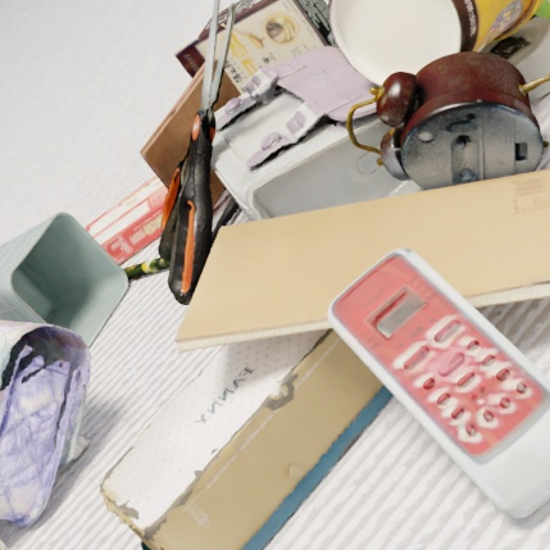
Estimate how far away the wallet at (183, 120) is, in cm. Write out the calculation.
Edge pixels: (202, 66), (163, 185)
Actual size ~ 10.2 cm
Size in the image = sqrt((202 - 163)**2 + (185 - 66)**2) = 125 px
Focal length ~ 1180 px
Distance from the camera = focal length * actual size / size in the image = 1180 * 10.2 / 125 = 96.3 cm
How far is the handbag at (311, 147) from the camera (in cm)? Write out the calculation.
Edge pixels: (215, 153), (369, 98)
Actual size ~ 11.8 cm
Size in the image = sqrt((369 - 215)**2 + (153 - 98)**2) = 164 px
Distance from the camera = focal length * actual size / size in the image = 1180 * 11.8 / 164 = 84.9 cm
